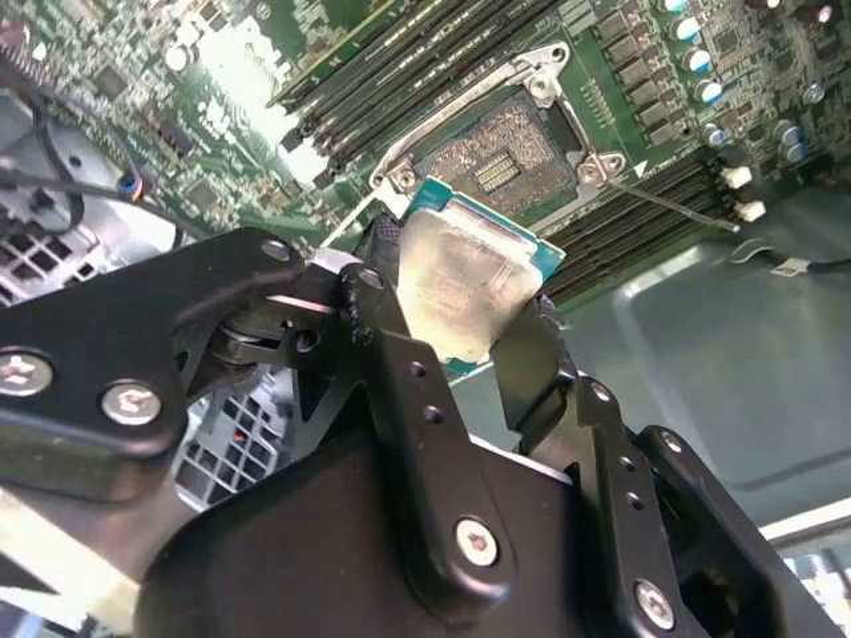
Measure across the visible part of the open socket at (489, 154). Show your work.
Physical span ≈ 6.0 cm
Endpoints: (459, 94), (518, 211)
Apparent span = √((518 - 459)² + (211 - 94)²) = 131 px
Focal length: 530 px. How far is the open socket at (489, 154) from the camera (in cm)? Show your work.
Depth = focal length · physical span / apparent span = 530 · 6.0 / 131 = 24.3 cm
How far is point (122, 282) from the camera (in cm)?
7.7
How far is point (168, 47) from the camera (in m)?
0.216
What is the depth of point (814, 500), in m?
0.157
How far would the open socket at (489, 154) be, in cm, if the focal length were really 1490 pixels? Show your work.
Depth = focal length · physical span / apparent span = 1490 · 6.0 / 131 = 68.2 cm
